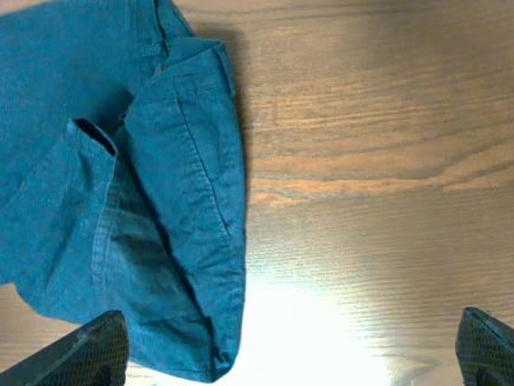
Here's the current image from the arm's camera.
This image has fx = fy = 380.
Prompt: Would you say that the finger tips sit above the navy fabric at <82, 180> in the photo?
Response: no

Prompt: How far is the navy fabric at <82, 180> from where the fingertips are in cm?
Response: 32.7 cm

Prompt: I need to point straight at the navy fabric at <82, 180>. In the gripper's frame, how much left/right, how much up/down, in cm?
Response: 19.4 cm to the left and 5.9 cm down

